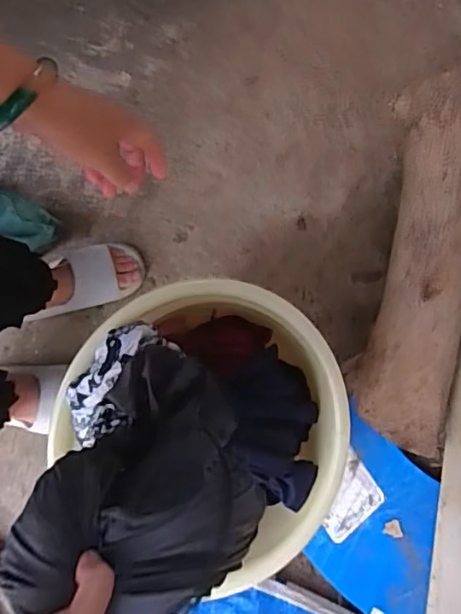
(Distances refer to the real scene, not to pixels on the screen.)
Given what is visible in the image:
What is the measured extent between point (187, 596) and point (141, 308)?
26.8 cm

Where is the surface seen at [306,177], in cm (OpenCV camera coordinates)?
(15.0, -26.3, 96.5)

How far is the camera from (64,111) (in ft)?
1.142

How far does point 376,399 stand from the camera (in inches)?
32.90

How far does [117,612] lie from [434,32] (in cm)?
103.4

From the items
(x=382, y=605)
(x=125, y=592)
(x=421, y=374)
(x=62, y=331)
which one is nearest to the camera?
(x=125, y=592)

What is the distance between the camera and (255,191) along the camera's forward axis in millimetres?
984

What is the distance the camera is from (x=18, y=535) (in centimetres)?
46.5

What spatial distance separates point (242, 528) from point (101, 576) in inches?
4.32

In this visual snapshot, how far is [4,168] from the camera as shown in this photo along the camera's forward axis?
1.042 metres

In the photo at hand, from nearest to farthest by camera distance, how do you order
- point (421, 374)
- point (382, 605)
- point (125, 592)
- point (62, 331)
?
point (125, 592), point (421, 374), point (382, 605), point (62, 331)

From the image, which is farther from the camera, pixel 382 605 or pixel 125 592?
pixel 382 605

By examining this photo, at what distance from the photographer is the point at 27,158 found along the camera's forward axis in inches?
40.67

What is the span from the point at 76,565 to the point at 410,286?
592 millimetres

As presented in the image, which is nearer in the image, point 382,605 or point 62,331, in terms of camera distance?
point 382,605

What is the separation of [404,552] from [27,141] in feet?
3.239

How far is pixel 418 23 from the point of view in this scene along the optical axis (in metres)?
0.930

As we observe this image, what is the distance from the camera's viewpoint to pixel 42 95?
1.109 feet

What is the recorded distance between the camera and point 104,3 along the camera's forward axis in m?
1.038

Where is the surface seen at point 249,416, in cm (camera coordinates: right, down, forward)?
(2.7, 10.4, 60.9)

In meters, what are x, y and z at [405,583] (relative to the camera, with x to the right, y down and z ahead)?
(0.281, 0.401, 0.906)

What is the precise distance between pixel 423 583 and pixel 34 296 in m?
0.761
